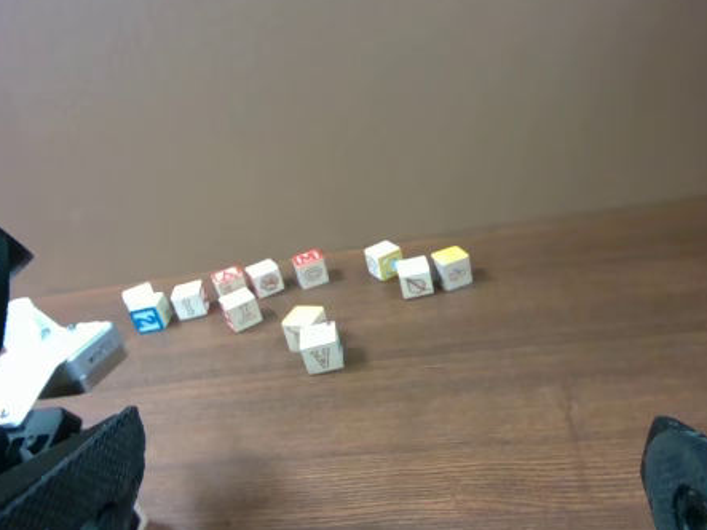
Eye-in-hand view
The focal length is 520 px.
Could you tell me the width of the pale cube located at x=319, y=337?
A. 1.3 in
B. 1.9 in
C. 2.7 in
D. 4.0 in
A. 1.3 in
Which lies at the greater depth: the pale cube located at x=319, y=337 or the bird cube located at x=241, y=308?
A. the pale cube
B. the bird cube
B. the bird cube
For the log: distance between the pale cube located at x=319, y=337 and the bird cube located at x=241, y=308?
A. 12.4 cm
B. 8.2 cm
A. 12.4 cm
